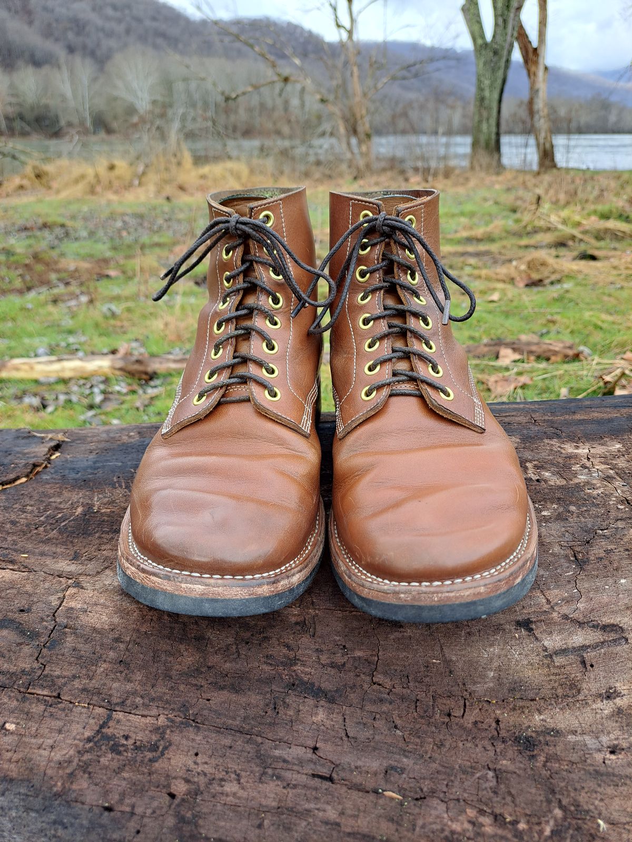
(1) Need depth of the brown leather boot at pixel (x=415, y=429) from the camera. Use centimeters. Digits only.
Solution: 35.0
